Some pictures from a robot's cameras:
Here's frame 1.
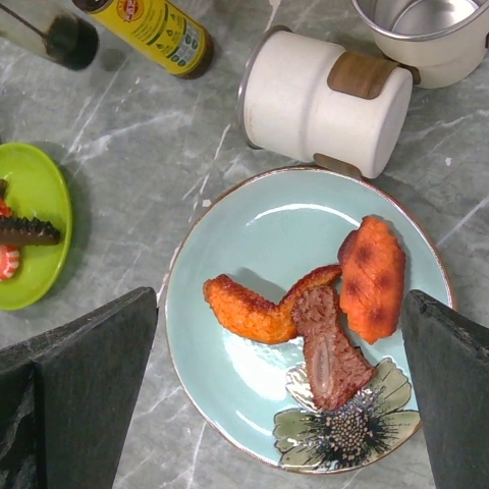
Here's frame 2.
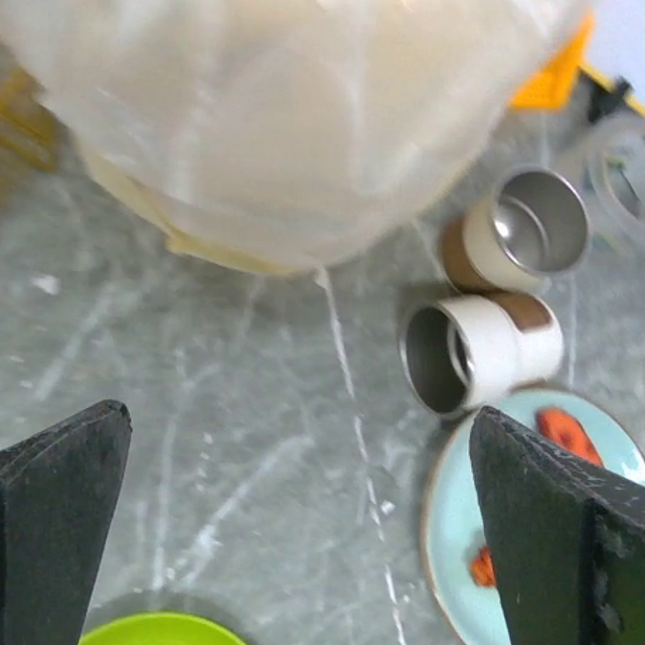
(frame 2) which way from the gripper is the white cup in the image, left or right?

right

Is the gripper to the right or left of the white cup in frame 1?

left

